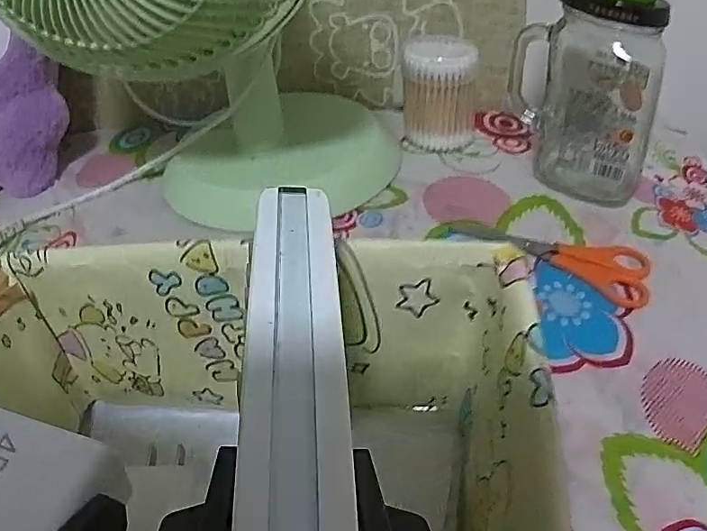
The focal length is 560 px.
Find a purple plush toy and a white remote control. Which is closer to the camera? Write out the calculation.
Purple plush toy: at (0, 97), depth ≈ 37.6 cm
White remote control: at (293, 395), depth ≈ 10.2 cm
Comparison: 10.2 < 37.6
Closer: white remote control
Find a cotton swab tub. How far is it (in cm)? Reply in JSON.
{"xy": [439, 93], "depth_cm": 35.6}
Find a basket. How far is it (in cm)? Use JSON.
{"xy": [522, 431], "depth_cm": 12.9}
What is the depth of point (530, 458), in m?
0.122
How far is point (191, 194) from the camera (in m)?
0.365
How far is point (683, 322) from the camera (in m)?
0.250
